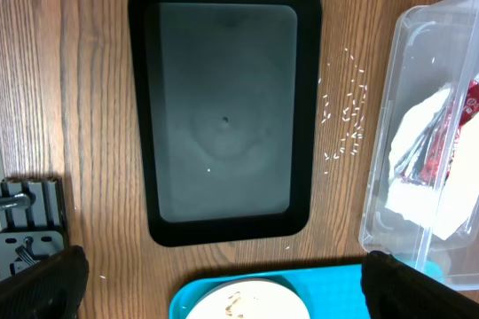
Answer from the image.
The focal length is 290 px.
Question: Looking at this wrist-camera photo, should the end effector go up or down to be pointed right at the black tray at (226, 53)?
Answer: up

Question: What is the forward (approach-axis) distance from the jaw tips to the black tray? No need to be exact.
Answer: 264 millimetres

